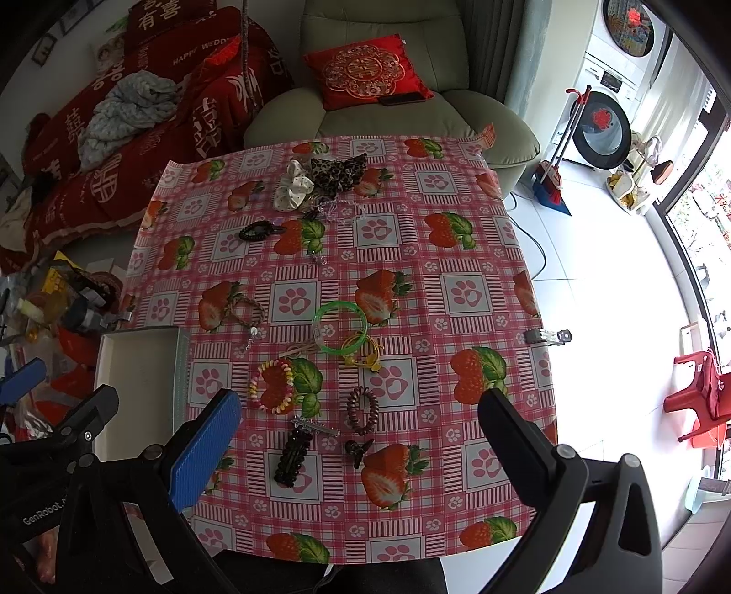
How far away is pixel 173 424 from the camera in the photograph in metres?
0.301

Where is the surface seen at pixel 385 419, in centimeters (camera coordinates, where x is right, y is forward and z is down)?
(3.4, 33.4, 13.5)

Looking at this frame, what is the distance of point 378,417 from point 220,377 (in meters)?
0.228

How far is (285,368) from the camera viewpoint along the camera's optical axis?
360 mm

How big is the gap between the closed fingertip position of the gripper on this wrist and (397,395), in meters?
0.234

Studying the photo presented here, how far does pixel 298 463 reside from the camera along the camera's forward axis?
1.018ft

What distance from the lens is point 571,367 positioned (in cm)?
88.5

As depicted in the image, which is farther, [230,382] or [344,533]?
[230,382]

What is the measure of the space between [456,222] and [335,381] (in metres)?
0.335

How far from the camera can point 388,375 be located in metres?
0.356

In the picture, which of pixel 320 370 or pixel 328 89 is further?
pixel 328 89

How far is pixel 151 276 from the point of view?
0.441 metres

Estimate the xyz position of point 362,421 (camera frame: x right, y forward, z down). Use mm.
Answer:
(5, 336, 137)

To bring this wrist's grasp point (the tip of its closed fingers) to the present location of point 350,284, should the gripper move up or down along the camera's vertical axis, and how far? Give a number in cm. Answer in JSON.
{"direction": "up", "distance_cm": 7.6}

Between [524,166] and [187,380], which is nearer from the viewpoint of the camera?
[187,380]

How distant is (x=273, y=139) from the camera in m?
0.719

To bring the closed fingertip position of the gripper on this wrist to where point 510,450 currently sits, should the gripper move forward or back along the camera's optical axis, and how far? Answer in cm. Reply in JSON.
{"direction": "back", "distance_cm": 5.3}

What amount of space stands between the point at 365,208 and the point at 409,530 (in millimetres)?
502

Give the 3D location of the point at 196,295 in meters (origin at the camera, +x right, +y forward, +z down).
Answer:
(-0.272, 0.417, -0.028)

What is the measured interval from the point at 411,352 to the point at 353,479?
0.183 meters

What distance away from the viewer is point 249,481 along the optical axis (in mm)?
306

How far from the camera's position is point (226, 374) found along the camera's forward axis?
0.363 m

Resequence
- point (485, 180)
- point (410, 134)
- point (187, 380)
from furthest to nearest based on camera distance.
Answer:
1. point (410, 134)
2. point (485, 180)
3. point (187, 380)

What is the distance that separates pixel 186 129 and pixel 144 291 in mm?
883

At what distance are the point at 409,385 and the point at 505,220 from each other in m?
0.351

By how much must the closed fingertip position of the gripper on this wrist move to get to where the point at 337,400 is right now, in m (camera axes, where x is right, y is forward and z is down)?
(-0.028, 0.218, 0.077)

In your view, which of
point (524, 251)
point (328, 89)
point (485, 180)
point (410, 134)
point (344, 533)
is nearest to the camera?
point (344, 533)
